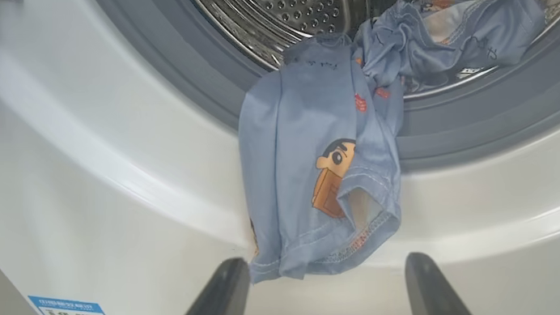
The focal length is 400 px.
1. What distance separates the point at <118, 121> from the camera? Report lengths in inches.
About 10 in.
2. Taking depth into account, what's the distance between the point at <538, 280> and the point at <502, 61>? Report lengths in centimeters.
About 17 cm.
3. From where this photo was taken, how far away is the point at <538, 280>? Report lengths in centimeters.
About 29 cm.
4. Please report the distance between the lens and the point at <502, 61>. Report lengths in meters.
About 0.27 m.
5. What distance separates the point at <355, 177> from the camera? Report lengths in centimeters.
About 22 cm.
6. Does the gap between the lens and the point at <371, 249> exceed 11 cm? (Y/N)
Y.
